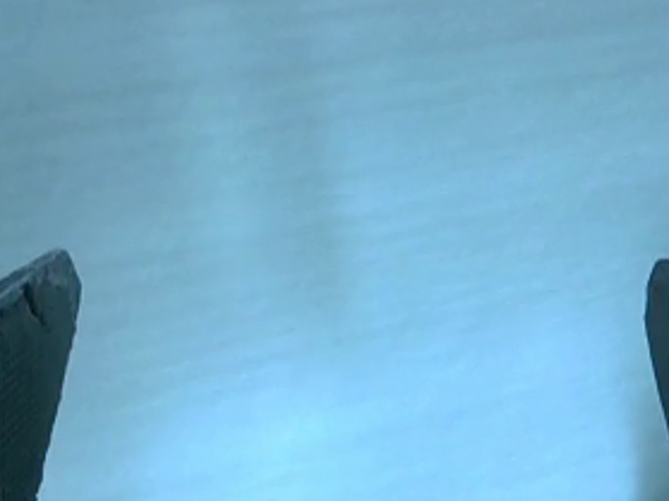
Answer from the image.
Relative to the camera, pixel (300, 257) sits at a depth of 15.2 in.
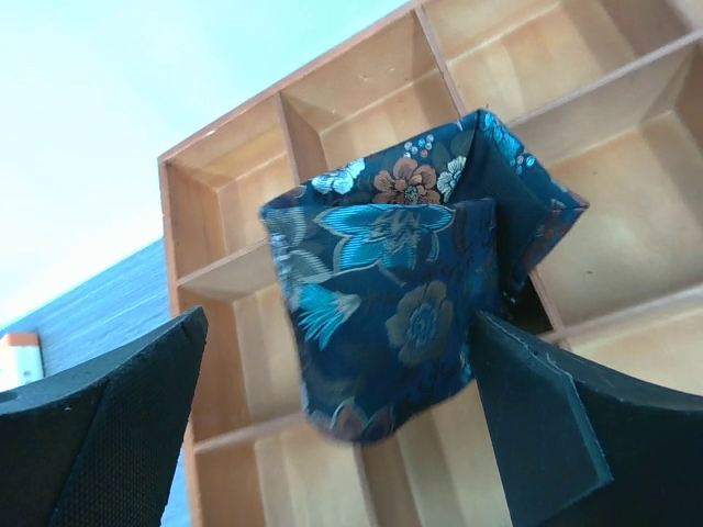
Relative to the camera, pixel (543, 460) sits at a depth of 3.8 in.
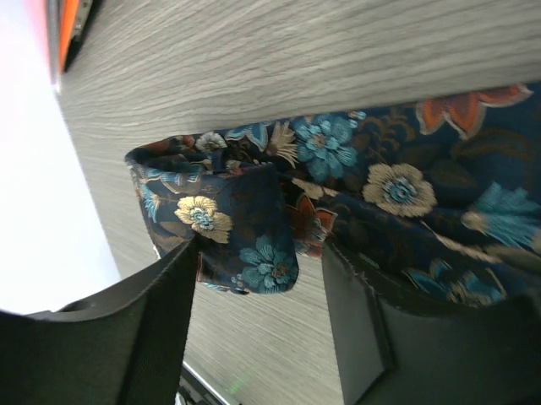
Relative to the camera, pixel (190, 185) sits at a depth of 5.0 in.
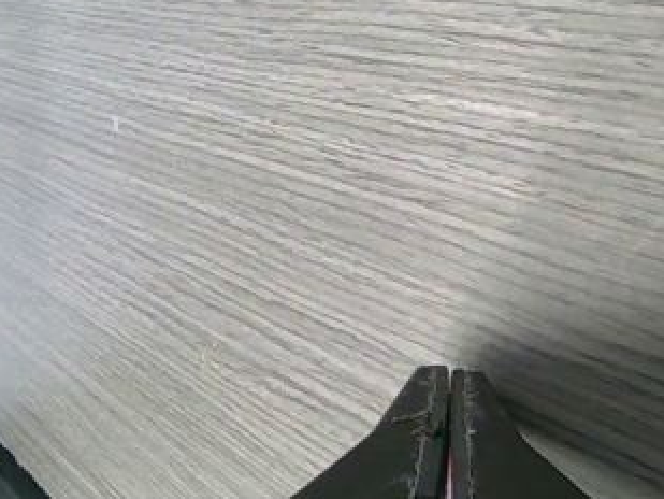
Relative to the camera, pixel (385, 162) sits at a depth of 6.2 in.
